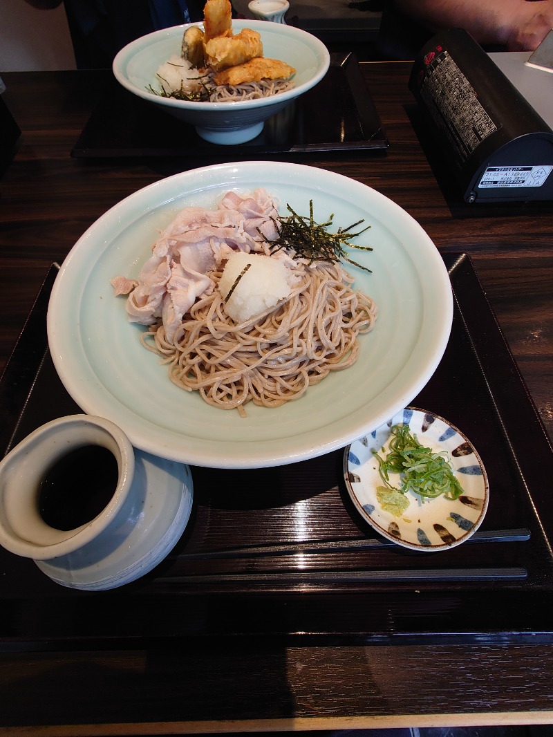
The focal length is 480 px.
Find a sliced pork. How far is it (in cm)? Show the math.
Pixel: (195, 256)
Endpoints: (128, 315), (267, 194)
Apparent span = sqrt((267 - 128)^2 + (315 - 194)^2) = 184 px
Physical span ≈ 12.9 cm
Distance from the camera = focal length * physical span / apparent span = 480 * 12.9 / 184 = 33.7 cm
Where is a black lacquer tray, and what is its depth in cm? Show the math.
Pixel: (280, 133)
Endpoints: (79, 137), (376, 113)
Apparent span = sqrt((376 - 79)^2 + (137 - 113)^2) = 298 px
Physical span ≈ 34.0 cm
Distance from the camera = focal length * physical span / apparent span = 480 * 34.0 / 298 = 54.8 cm
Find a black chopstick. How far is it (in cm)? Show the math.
Pixel: (340, 545)
Endpoints: (177, 557), (529, 534)
Apparent span = sqrt((529 - 177)^2 + (557 - 534)^2) = 353 px
Physical span ≈ 21.1 cm
Distance from the camera = focal length * physical span / apparent span = 480 * 21.1 / 353 = 28.7 cm
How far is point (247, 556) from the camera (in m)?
0.288
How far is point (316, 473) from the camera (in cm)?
31.8
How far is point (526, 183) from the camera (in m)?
0.460
